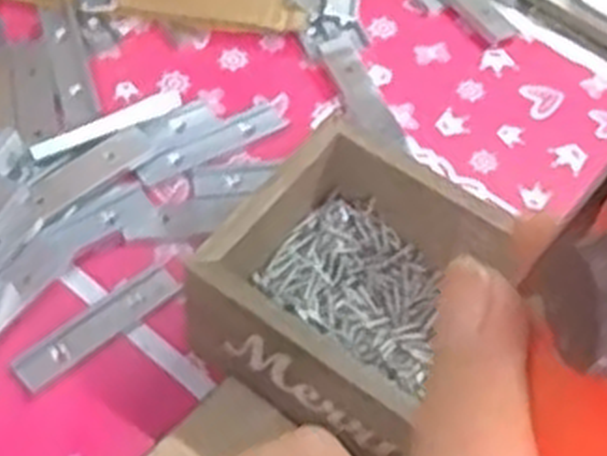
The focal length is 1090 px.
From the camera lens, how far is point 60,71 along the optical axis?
1.784 feet

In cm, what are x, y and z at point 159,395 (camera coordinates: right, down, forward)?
(-6.0, 6.9, 45.2)

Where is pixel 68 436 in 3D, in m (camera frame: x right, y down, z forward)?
(-0.095, 0.084, 0.442)

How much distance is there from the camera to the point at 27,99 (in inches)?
20.63

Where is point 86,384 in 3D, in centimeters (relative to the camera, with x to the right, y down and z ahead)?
(-9.0, 6.5, 45.2)

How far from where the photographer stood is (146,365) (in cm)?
45.6

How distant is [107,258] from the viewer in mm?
485

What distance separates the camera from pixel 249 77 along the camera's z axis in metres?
0.560

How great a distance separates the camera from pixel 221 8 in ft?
1.874

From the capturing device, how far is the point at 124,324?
1.529ft

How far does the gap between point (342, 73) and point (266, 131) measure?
5.3 cm

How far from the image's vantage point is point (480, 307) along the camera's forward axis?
0.593ft

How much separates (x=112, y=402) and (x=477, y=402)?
0.980ft

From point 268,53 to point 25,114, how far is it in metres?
0.132

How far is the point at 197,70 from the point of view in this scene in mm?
561

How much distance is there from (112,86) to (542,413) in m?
0.409

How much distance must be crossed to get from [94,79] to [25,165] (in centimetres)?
7.5
